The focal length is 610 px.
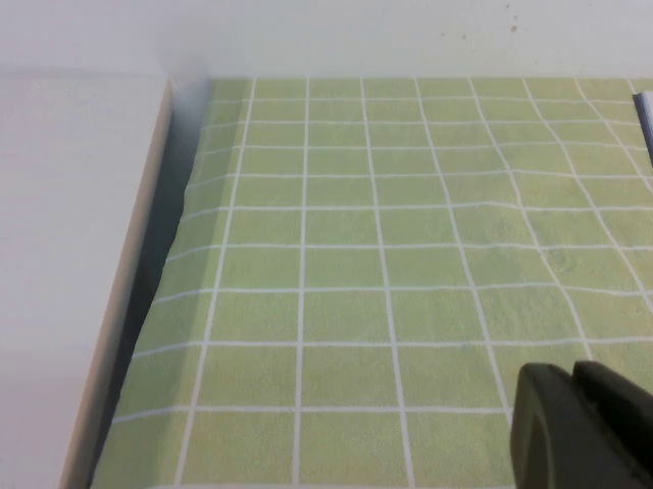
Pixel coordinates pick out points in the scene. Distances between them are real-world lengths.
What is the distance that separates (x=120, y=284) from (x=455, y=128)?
0.990 feet

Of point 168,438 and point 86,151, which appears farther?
point 86,151

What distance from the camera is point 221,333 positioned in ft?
1.10

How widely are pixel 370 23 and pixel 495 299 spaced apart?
317 mm

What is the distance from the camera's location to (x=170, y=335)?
33.3 cm

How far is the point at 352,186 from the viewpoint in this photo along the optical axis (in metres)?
0.45

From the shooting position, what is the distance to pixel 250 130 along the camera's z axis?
0.51 metres

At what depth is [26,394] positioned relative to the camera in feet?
1.01

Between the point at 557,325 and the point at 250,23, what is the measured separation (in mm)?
384

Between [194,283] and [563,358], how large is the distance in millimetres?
210

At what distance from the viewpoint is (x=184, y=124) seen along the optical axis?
62.1 cm

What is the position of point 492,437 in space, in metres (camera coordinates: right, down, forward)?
(0.079, 0.086, 0.289)

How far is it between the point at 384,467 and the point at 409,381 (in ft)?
0.17

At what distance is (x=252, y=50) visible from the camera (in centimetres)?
57.7

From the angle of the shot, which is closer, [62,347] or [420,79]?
[62,347]

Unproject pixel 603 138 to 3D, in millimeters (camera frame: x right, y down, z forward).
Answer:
(231, -95, 511)

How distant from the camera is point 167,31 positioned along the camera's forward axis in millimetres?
564

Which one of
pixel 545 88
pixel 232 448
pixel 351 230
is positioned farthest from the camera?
pixel 545 88

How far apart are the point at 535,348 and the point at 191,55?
1.367 ft

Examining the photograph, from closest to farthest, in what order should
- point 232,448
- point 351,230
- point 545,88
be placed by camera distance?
point 232,448
point 351,230
point 545,88

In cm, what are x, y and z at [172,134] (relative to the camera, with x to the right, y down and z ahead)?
(-15.0, -11.8, 62.0)

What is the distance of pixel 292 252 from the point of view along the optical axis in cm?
39.0
